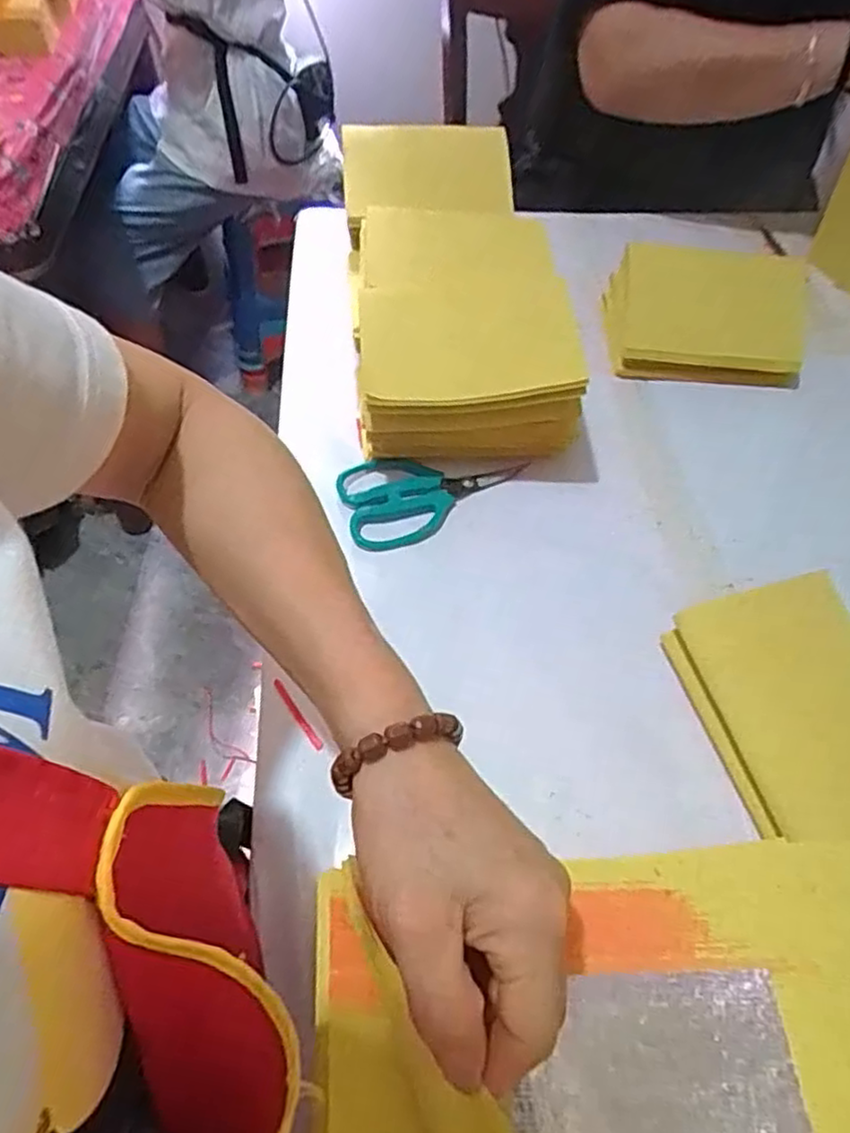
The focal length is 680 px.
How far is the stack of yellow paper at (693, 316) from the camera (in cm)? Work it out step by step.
Edge pixels: (602, 308), (806, 321)
True span ≈ 18.4 cm
Apparent span = √((806 - 602)² + (321 - 308)²) = 204 px
Distance = focal length × true span / apparent span = 680 × 18.4 / 204 = 61.3 cm
